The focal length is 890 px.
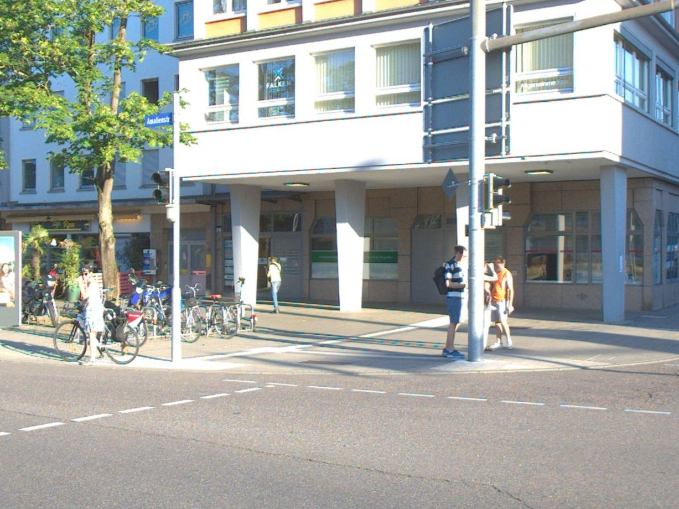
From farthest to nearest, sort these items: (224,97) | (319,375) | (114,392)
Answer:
(224,97) → (319,375) → (114,392)

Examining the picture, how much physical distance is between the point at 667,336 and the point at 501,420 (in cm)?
1215

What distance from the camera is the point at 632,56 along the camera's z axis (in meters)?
25.0

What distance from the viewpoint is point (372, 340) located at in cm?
1966

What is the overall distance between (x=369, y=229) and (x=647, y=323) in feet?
43.3

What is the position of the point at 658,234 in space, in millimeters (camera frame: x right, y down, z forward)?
(10345, -624, 29271)

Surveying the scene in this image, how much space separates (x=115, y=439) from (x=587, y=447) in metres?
4.18

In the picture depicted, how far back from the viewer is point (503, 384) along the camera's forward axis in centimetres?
1243

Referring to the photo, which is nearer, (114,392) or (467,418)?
(467,418)

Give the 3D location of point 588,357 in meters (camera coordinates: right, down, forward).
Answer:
(4.53, 1.78, 16.38)

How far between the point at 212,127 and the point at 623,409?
20.1 meters

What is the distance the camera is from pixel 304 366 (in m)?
14.6

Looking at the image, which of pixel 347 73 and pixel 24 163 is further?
pixel 24 163

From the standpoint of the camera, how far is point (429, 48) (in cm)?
1707

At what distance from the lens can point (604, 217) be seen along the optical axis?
79.3ft

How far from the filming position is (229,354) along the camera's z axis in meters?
16.4

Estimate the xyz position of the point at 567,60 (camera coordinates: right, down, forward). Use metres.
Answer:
(5.78, -4.70, 22.83)

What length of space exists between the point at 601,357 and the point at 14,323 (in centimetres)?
1444

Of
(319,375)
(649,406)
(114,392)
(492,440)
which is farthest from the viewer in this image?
(319,375)

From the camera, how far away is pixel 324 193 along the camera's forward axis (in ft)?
111

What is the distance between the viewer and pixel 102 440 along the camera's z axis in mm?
7988

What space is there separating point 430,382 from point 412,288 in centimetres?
1935

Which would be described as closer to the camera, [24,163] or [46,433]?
[46,433]
